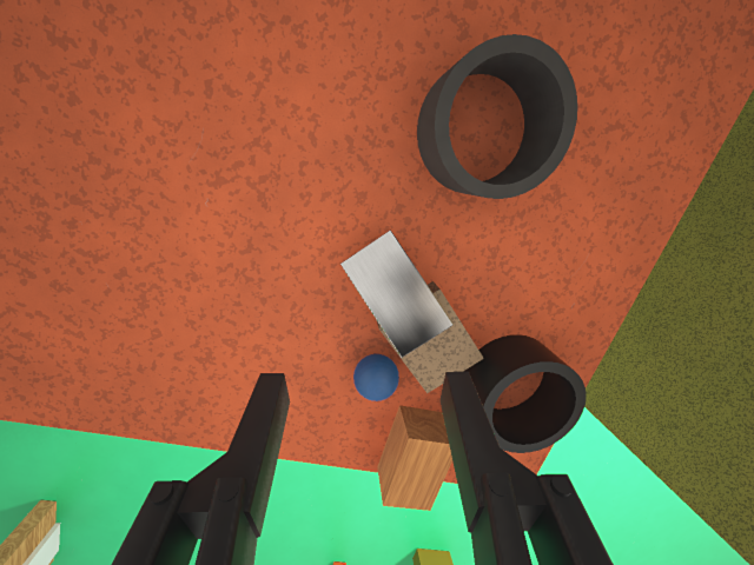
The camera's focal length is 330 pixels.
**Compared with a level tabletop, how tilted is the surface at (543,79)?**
Around 90 deg

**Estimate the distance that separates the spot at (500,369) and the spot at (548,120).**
Around 19 cm

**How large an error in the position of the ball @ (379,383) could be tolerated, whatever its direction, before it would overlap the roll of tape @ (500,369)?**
Around 7 cm

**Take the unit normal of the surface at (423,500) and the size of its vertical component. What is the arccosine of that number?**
Around 0 deg

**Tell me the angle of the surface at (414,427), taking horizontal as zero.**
Around 90 deg

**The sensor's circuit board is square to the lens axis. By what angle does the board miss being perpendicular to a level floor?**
Around 70 deg

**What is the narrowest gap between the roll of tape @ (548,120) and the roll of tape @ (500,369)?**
Around 14 cm

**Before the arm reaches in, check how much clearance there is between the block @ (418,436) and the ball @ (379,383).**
Around 3 cm

